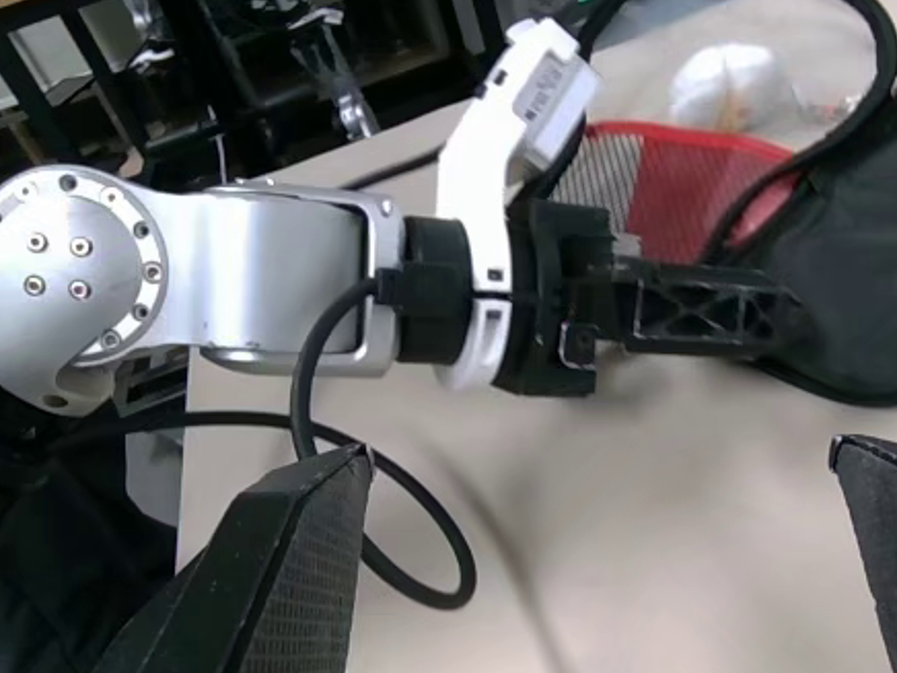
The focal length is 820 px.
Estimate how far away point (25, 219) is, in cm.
22.2
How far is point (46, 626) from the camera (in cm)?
83.9
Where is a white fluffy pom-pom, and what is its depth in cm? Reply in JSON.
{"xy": [727, 87], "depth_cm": 40.4}
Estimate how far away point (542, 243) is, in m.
0.26
